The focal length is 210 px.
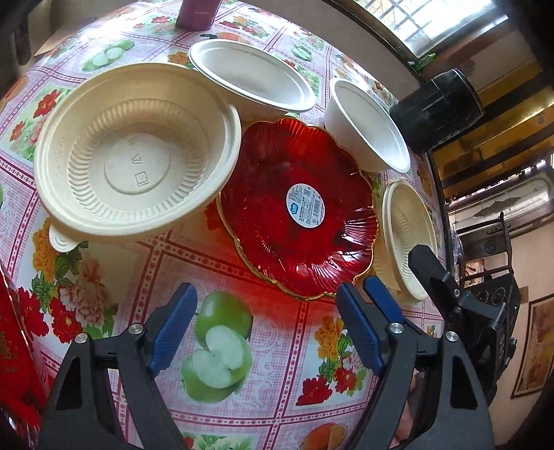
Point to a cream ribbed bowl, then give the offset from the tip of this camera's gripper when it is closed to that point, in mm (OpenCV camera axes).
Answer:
(135, 152), offset (-104, -94, 10)

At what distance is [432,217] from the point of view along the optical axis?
36.0cm

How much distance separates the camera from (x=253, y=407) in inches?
4.83

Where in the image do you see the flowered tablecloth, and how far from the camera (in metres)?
(221, 363), 0.128 metres

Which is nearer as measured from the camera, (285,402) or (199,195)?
(199,195)

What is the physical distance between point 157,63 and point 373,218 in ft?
0.803

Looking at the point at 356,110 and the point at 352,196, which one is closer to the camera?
the point at 352,196

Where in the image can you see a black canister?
[436,111]

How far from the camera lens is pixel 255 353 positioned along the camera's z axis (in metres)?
0.140

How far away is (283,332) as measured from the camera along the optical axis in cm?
15.5

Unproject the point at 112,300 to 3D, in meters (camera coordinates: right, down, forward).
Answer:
(-0.102, 0.049, 0.109)

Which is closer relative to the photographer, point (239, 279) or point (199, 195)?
point (199, 195)

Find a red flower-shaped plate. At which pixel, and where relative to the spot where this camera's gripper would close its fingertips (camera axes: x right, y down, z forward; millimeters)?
[298, 207], offset (29, -53, 63)

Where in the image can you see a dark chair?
[492, 242]

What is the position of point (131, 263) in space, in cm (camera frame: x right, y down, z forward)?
(-9.1, 2.5, 12.3)

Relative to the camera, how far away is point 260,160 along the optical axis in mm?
180

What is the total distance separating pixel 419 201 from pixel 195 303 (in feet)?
0.965

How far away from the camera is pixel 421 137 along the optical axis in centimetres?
37.6

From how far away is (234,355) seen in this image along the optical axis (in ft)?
0.439

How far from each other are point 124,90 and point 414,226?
1.236 ft

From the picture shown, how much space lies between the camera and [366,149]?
0.635ft

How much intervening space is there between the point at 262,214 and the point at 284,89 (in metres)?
0.152
